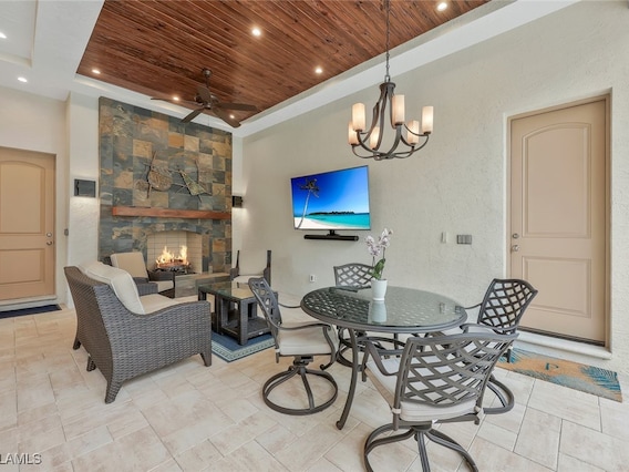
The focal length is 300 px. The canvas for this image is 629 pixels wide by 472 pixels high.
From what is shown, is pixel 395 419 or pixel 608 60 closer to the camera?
pixel 395 419

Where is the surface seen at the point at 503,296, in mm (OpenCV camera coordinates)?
(1538, 490, 2400)

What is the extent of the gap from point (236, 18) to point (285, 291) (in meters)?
3.95

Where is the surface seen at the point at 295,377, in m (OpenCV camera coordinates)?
(-0.15, 1.14, 2.41)

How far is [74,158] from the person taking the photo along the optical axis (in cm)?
437

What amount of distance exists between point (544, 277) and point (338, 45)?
10.6 ft

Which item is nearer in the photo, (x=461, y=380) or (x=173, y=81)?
(x=461, y=380)

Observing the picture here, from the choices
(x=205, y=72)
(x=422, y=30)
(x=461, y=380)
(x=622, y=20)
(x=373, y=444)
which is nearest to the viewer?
(x=461, y=380)

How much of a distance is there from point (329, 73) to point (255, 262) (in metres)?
3.64

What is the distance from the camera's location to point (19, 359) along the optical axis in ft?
8.95

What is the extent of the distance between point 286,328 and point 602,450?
192 cm

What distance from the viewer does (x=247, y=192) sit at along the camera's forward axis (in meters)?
6.19

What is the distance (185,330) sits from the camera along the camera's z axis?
248 cm

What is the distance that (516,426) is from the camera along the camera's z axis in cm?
181

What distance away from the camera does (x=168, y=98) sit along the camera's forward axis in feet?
15.6

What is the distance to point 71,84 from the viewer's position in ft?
13.6

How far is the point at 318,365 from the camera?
8.62 ft

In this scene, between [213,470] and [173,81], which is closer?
[213,470]

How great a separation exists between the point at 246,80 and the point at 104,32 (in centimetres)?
159

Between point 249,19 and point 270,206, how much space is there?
3157 millimetres

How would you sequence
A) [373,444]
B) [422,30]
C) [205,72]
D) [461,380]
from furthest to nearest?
[205,72] > [422,30] > [373,444] > [461,380]

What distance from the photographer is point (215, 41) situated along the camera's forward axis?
326 cm

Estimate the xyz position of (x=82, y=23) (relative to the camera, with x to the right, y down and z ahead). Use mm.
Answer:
(-2187, -2003, 2849)
